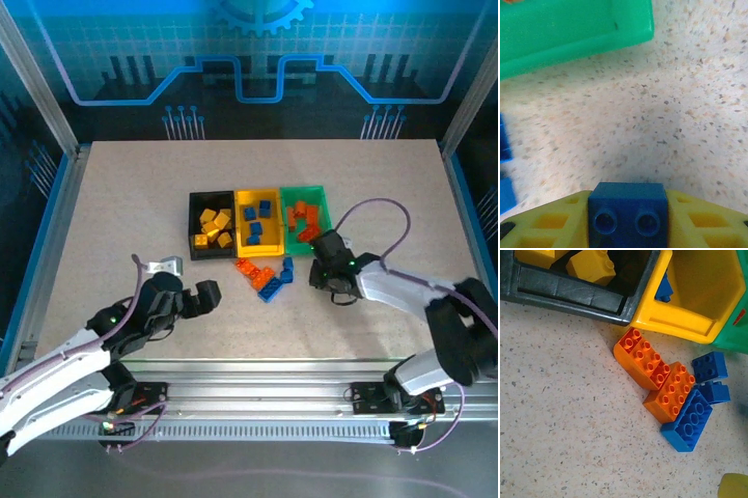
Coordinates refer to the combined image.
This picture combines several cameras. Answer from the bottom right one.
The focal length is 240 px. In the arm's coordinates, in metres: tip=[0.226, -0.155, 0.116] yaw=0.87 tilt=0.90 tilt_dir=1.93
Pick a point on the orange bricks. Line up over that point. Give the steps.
Orange bricks: pixel (643, 364)
Going straight down, the gripper lands at: (528, 474)
Offset right in the picture: about 0.100 m
Offset up in the picture: about 0.104 m
Picture right, in the arm's axes = (cos(yaw), sin(yaw)) = (cos(0.87), sin(0.87)) = (0.645, 0.764)
Picture up, in the arm's axes = (-sin(yaw), cos(yaw)) = (-0.764, 0.645)
Move = offset right * picture right + offset up * picture up = 0.100 * (0.645, 0.764) + 0.104 * (-0.764, 0.645) = (-0.015, 0.143) m
Target = tip + move = (0.226, -0.155) + (-0.015, 0.143) = (0.211, -0.012) m
Distance to move = sqrt((-0.015)^2 + 0.143^2) = 0.144 m
Lined up to begin with (within 0.02 m)? 0.144 >= 0.02, so no
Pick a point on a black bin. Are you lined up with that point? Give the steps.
Black bin: pixel (560, 295)
Going straight down, the gripper lands at: (528, 474)
Offset right in the picture: about 0.004 m
Offset up in the picture: about 0.137 m
Picture right, in the arm's axes = (cos(yaw), sin(yaw)) = (cos(0.87), sin(0.87)) = (0.645, 0.764)
Picture up, in the arm's axes = (-sin(yaw), cos(yaw)) = (-0.764, 0.645)
Move = offset right * picture right + offset up * picture up = 0.004 * (0.645, 0.764) + 0.137 * (-0.764, 0.645) = (-0.102, 0.091) m
Target = tip + move = (0.226, -0.155) + (-0.102, 0.091) = (0.124, -0.064) m
Distance to move = sqrt((-0.102)^2 + 0.091^2) = 0.137 m
Lined up (within 0.02 m)? 0.137 >= 0.02, so no
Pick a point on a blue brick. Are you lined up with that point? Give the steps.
Blue brick: pixel (687, 426)
Going straight down, the gripper lands at: (528, 474)
Offset right in the picture: about 0.156 m
Offset up in the picture: about 0.046 m
Picture right, in the arm's axes = (cos(yaw), sin(yaw)) = (cos(0.87), sin(0.87)) = (0.645, 0.764)
Picture up, in the arm's axes = (-sin(yaw), cos(yaw)) = (-0.764, 0.645)
Move = offset right * picture right + offset up * picture up = 0.156 * (0.645, 0.764) + 0.046 * (-0.764, 0.645) = (0.065, 0.149) m
Target = tip + move = (0.226, -0.155) + (0.065, 0.149) = (0.291, -0.006) m
Distance to move = sqrt(0.065^2 + 0.149^2) = 0.163 m
Lined up (within 0.02 m)? 0.163 >= 0.02, so no
